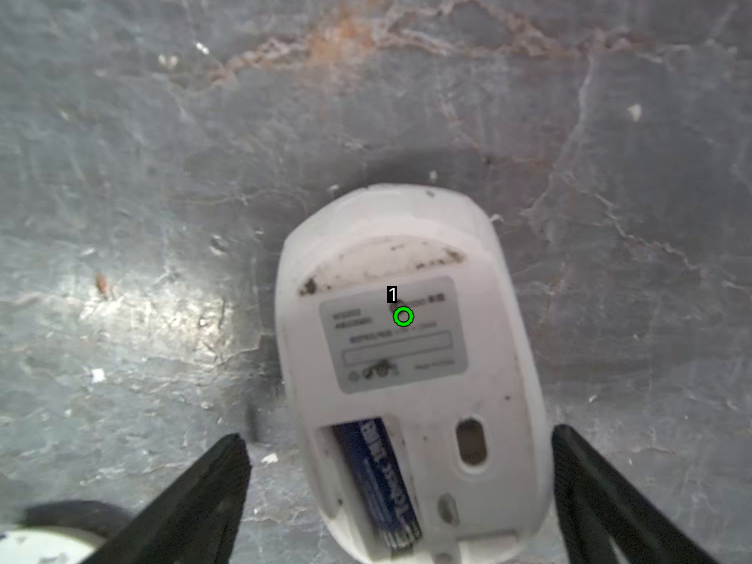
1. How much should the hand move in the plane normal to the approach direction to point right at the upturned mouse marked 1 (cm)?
0.2 right; 4.8 up
